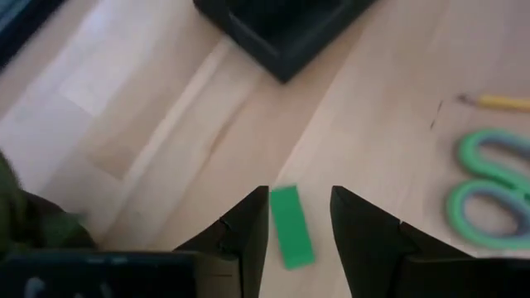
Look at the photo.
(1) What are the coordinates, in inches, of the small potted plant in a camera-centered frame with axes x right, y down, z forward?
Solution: (-4.1, 1.3, 4.7)
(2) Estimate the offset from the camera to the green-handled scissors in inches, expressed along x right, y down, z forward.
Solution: (5.7, 0.8, 6.4)
